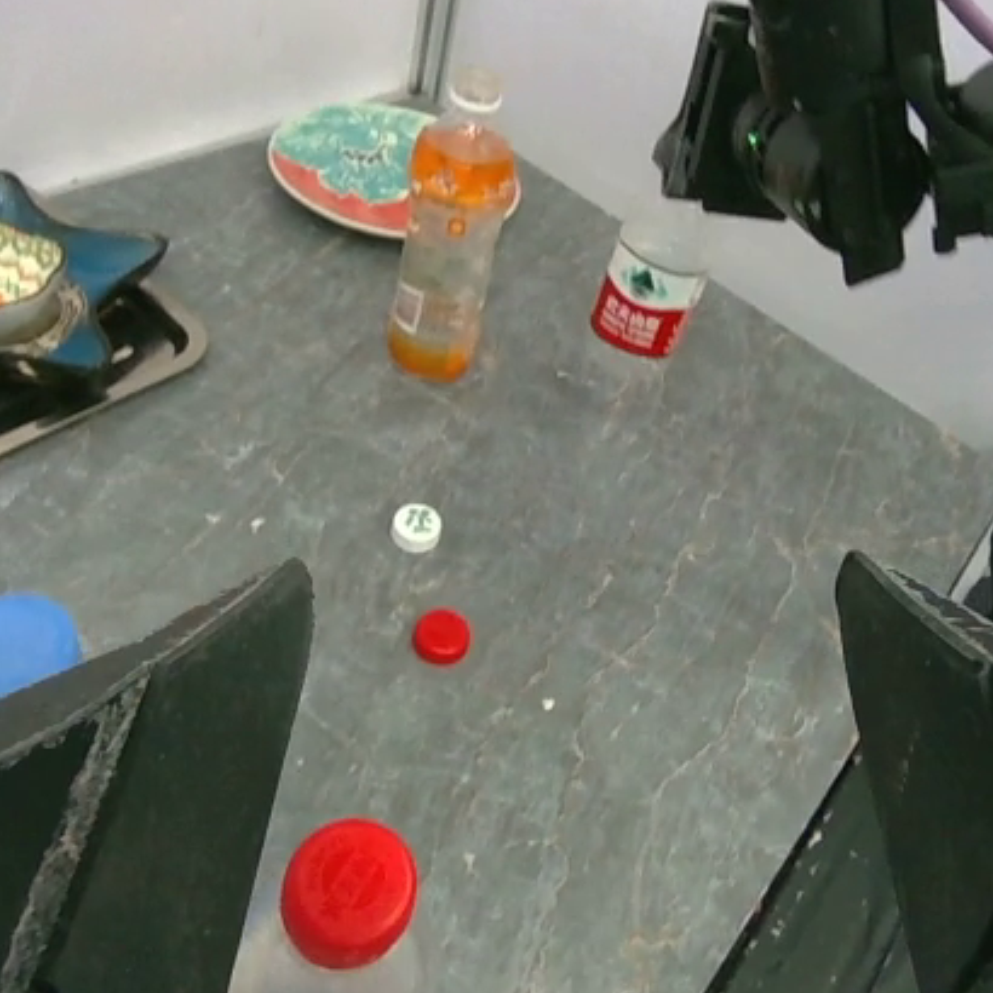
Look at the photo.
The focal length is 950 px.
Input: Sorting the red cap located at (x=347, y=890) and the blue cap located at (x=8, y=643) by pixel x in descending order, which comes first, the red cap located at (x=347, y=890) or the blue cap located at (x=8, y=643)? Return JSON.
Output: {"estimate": "the red cap"}
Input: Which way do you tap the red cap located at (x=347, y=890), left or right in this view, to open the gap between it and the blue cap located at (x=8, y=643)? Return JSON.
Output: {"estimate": "right"}
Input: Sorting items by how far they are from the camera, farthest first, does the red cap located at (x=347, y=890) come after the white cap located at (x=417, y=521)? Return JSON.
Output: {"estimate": "yes"}
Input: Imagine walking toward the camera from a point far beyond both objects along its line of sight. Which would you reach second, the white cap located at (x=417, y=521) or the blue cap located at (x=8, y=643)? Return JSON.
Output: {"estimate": "the blue cap"}
